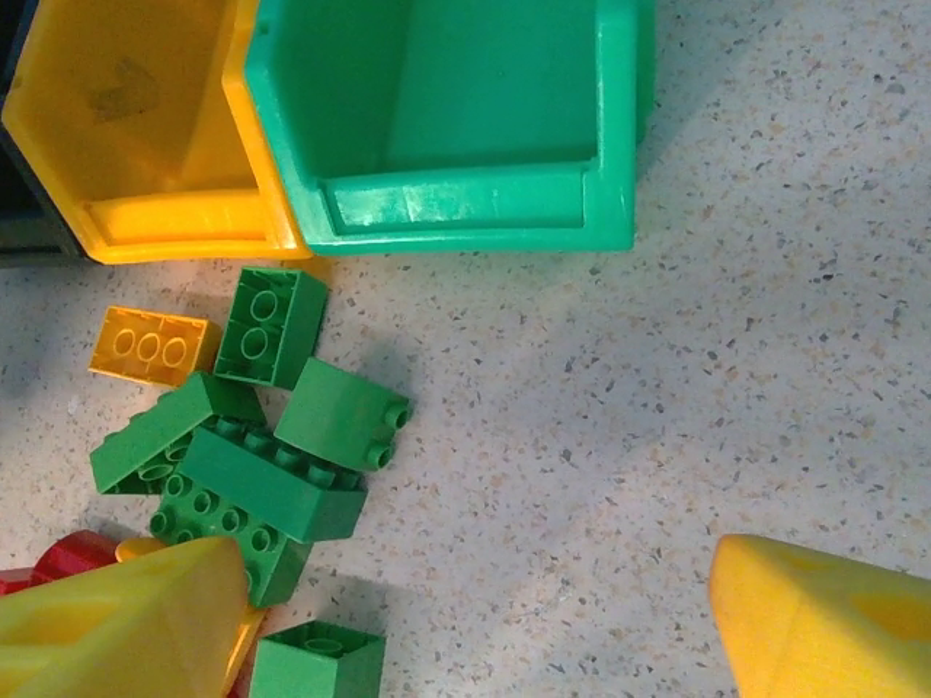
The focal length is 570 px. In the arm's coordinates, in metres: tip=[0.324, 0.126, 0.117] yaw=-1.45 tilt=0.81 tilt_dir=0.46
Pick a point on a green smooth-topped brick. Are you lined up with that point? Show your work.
Green smooth-topped brick: pixel (312, 660)
Going straight down, the gripper lands at: (582, 544)
Gap right in the image ~ -0.083 m
Gap up in the image ~ -0.035 m
Image right, in the arm's axes = (cos(yaw), sin(yaw)) = (cos(-1.45), sin(-1.45)) = (0.121, -0.993)
Image up, in the arm's axes = (-sin(yaw), cos(yaw)) = (0.993, 0.121)
Move = gap right * image right + gap up * image up = -0.083 * (0.121, -0.993) + (-0.035) * (0.993, 0.121) = (-0.045, 0.078) m
Goal = tip + move = (0.324, 0.126) + (-0.045, 0.078) = (0.279, 0.204) m
Distance to move = sqrt((-0.045)**2 + 0.078**2) = 0.090 m
Lined up (within 0.02 m)? 0.090 >= 0.02, so no
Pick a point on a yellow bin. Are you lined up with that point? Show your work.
Yellow bin: pixel (121, 117)
Going straight down, the gripper lands at: (582, 544)
Gap right in the image ~ -0.192 m
Gap up in the image ~ 0.187 m
Image right, in the arm's axes = (cos(yaw), sin(yaw)) = (cos(-1.45), sin(-1.45)) = (0.121, -0.993)
Image up, in the arm's axes = (-sin(yaw), cos(yaw)) = (0.993, 0.121)
Move = gap right * image right + gap up * image up = -0.192 * (0.121, -0.993) + 0.187 * (0.993, 0.121) = (0.162, 0.213) m
Goal = tip + move = (0.324, 0.126) + (0.162, 0.213) = (0.486, 0.339) m
Distance to move = sqrt(0.162**2 + 0.213**2) = 0.268 m
Lined up (within 0.02 m)? 0.268 >= 0.02, so no
